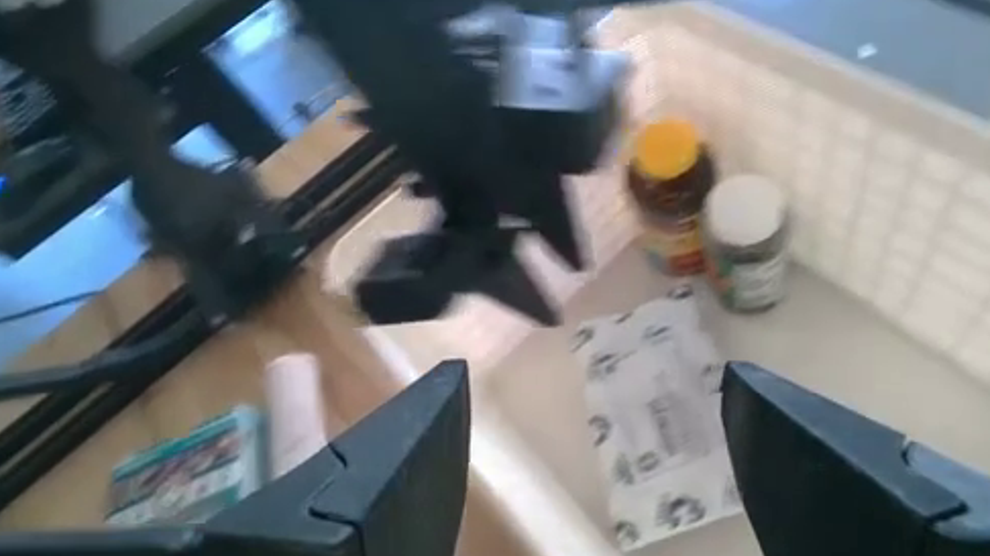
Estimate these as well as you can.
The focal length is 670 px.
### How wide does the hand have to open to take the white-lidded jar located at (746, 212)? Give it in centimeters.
5.8

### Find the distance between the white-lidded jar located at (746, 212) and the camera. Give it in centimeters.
46.2

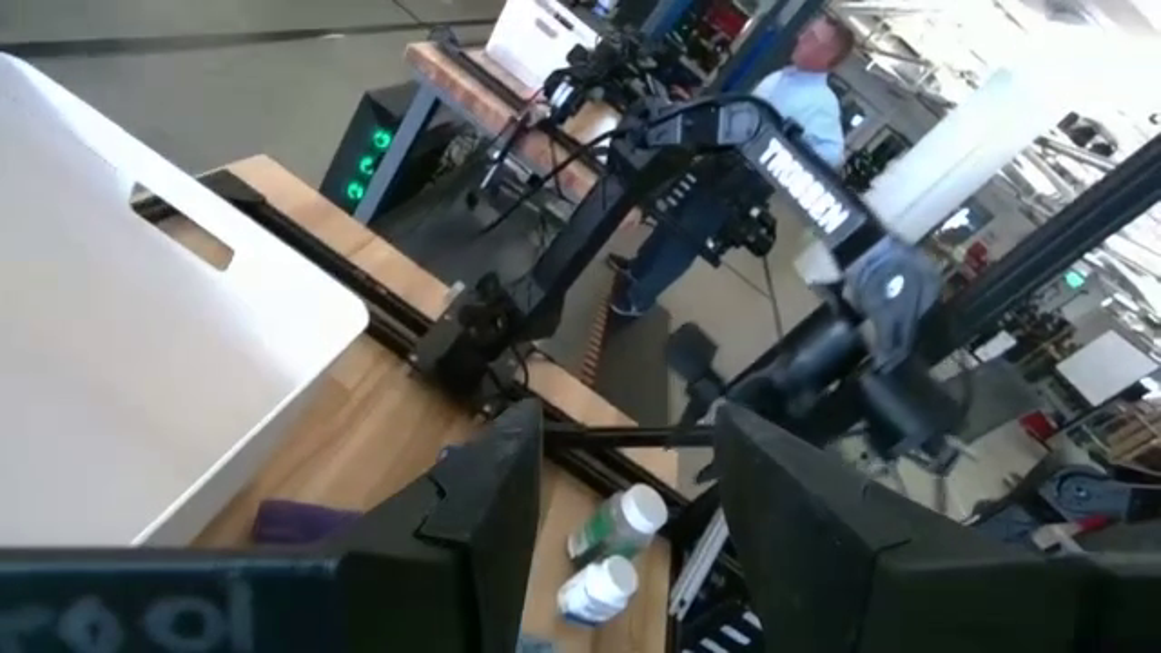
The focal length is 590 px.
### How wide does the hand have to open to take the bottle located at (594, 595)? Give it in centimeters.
5.3

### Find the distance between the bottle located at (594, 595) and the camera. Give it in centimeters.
57.4

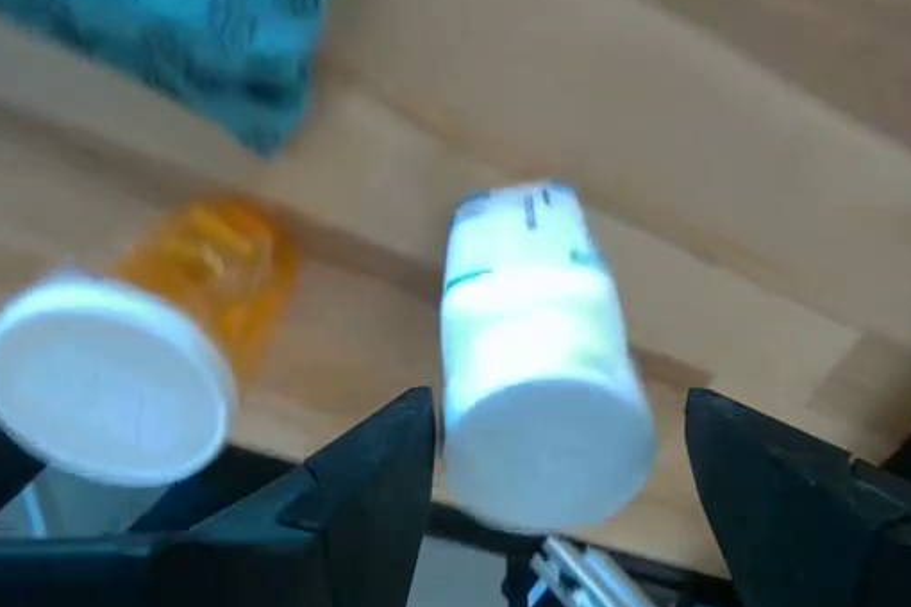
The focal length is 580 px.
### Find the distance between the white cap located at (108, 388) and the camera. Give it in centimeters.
11.3

